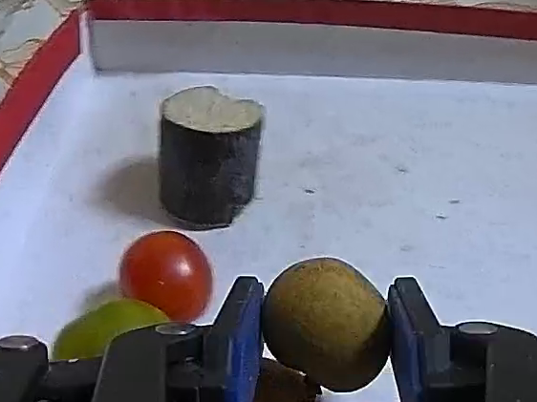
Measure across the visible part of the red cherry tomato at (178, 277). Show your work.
Real size: about 2.5 cm
Edges: (125, 251), (209, 293)
Size in the image = sqrt((209 - 125)^2 + (293 - 251)^2) = 94 px
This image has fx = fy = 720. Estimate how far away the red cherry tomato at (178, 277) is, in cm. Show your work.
Depth = focal length * real size / size in the image = 720 * 2.5 / 94 = 19.1 cm
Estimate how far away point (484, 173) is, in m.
0.258
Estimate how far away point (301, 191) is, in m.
0.246
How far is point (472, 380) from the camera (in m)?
0.100
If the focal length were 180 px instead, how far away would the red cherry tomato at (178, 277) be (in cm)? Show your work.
Depth = focal length * real size / size in the image = 180 * 2.5 / 94 = 4.8 cm
